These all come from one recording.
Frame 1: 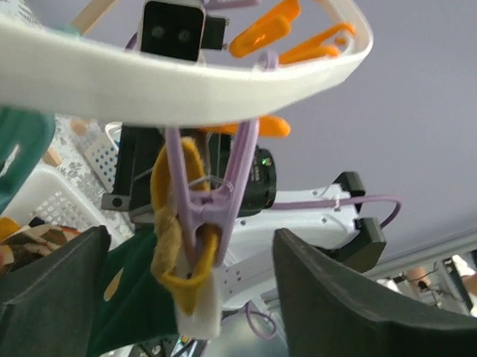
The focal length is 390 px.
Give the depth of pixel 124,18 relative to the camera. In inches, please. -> 32.3 inches
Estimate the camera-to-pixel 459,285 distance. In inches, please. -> 43.2 inches
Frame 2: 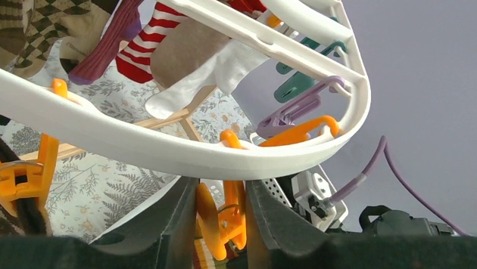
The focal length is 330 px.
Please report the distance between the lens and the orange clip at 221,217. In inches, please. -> 5.2 inches
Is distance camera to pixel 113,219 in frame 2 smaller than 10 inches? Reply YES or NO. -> NO
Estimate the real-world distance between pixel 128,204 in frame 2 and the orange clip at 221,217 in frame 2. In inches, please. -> 20.0 inches
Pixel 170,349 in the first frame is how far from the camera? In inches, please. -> 27.0 inches
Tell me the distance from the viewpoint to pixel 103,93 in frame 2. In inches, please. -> 26.7 inches
